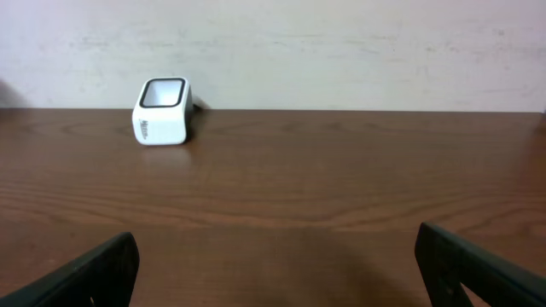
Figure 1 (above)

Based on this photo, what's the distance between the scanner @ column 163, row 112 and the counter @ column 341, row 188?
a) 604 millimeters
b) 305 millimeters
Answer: b
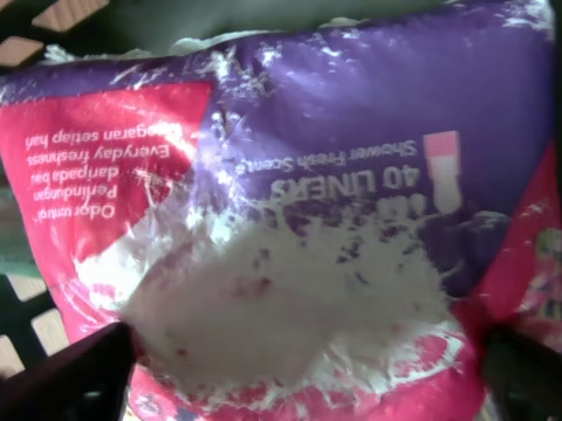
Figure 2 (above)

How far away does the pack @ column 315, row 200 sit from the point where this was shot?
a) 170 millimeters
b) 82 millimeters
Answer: b
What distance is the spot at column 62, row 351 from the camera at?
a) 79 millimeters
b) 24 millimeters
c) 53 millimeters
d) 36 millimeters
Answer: a
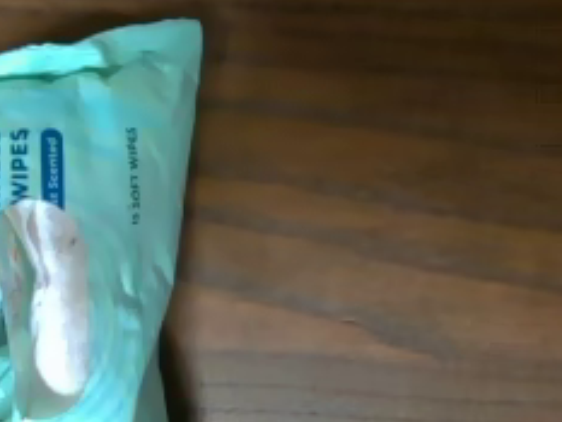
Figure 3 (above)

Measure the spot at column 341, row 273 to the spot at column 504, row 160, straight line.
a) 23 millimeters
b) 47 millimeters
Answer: b
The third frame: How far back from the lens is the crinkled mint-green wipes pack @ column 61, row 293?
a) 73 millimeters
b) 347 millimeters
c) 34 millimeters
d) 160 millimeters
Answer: d
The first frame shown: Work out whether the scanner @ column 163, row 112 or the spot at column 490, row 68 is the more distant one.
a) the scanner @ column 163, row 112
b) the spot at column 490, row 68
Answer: b
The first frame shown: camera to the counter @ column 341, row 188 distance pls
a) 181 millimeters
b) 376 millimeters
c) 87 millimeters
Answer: b
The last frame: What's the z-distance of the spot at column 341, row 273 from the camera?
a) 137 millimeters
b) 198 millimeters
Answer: b
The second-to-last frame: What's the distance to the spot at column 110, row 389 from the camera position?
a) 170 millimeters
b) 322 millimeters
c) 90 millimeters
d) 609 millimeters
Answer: c
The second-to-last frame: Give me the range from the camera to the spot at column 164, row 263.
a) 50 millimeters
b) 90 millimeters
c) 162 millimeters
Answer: b
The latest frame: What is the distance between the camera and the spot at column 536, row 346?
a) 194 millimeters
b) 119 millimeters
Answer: a
